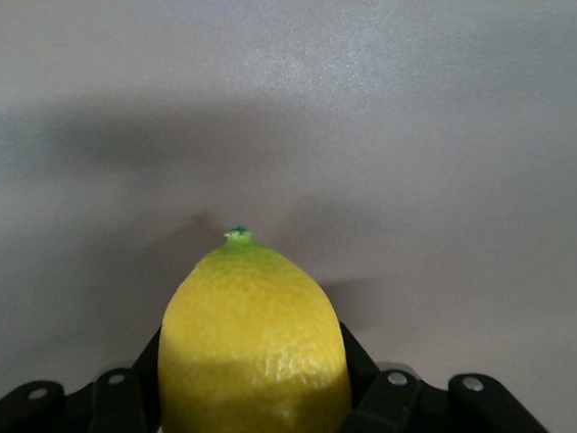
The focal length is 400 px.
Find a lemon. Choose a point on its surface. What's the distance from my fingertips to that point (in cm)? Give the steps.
Where the fingertips would meet: pixel (257, 333), depth ≈ 16.4 cm
Lemon: pixel (252, 362), depth ≈ 10.9 cm
Ahead = object depth − fingertip depth = 10.9 − 16.4 = -5.5 cm
Right of the fingertips ≈ 0.2 cm
Down from the fingertips ≈ -1.2 cm
Distance = √(ahead² + right² + down²) = √((-5.5)² + 0.2² + (-1.2)²) = 5.6 cm
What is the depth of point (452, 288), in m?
0.187
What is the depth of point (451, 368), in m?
0.197
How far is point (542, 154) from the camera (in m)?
0.176
